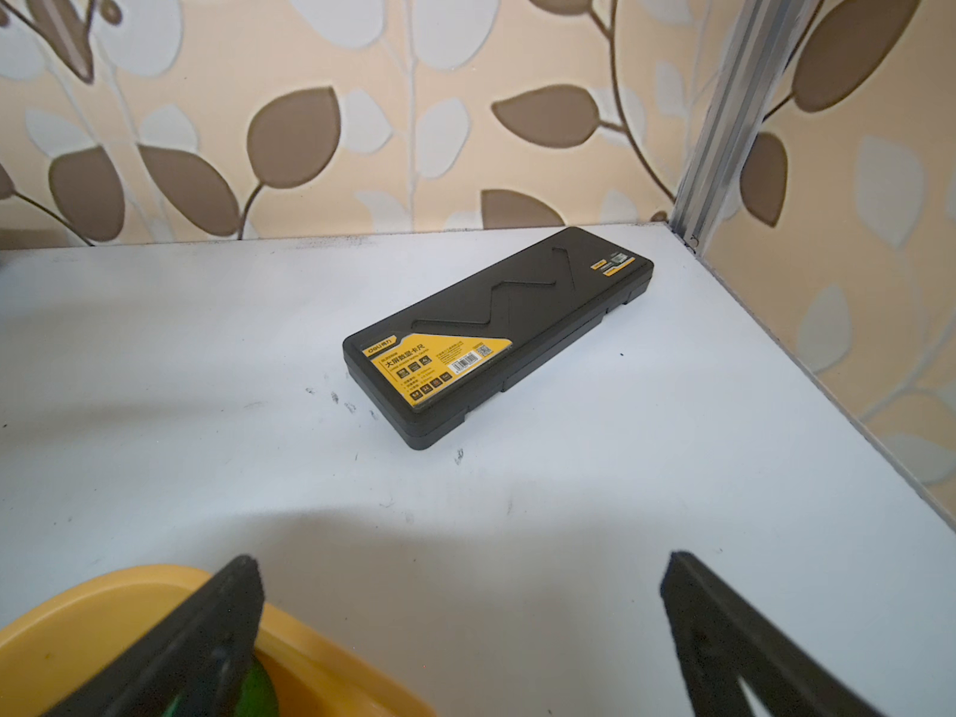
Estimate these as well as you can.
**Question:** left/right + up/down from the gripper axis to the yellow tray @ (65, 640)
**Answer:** 121 mm to the left / 42 mm down

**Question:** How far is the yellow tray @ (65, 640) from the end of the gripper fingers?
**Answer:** About 128 mm

